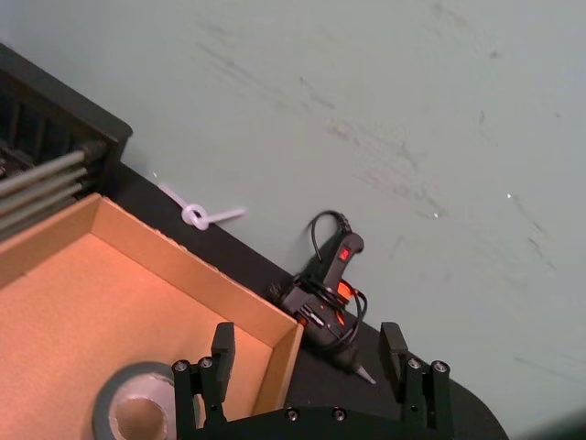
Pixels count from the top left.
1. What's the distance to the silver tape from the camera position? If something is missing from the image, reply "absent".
That's 21 cm.
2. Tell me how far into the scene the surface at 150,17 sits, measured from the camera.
Estimated at 33 cm.
